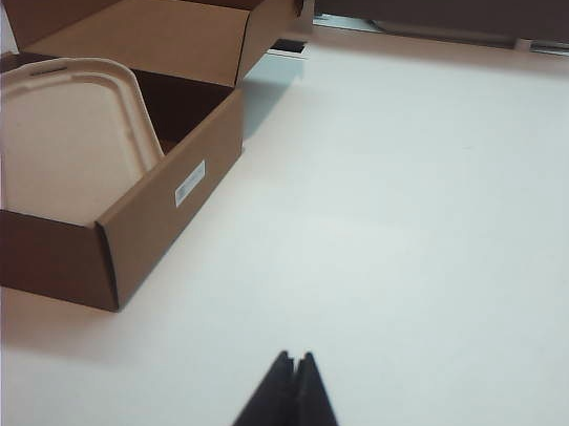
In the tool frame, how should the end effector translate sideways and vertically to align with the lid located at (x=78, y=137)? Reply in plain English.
In gripper coordinates, pointing the fingers straight at the lid located at (x=78, y=137) calls for a shift of 18.1 centimetres left and 6.5 centimetres down.
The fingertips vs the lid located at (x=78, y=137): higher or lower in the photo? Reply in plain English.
In the photo, the fingertips appear lower than the lid located at (x=78, y=137).
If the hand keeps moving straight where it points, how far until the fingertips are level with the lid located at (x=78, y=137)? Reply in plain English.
Around 23.8 centimetres forward.
